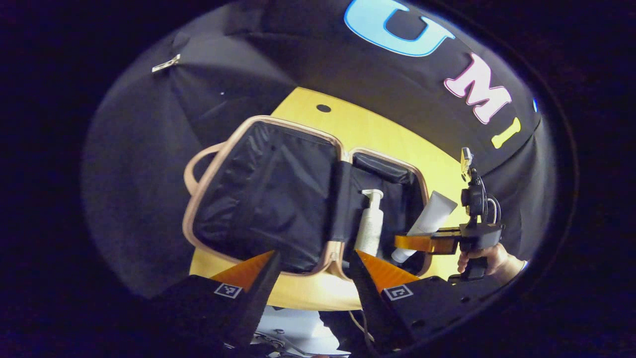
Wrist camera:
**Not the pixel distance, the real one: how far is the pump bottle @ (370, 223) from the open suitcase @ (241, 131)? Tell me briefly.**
That's roughly 332mm.

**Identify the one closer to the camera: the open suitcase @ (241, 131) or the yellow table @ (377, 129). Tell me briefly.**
The open suitcase is the nearer one.

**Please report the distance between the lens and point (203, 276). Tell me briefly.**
I'd say 171mm.

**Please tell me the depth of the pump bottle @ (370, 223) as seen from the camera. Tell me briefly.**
The pump bottle @ (370, 223) sits about 284mm away.

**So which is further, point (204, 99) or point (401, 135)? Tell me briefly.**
The more distant is point (401, 135).

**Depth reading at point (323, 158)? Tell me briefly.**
328mm or so.

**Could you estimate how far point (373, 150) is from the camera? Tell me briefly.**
Looks like 351mm.

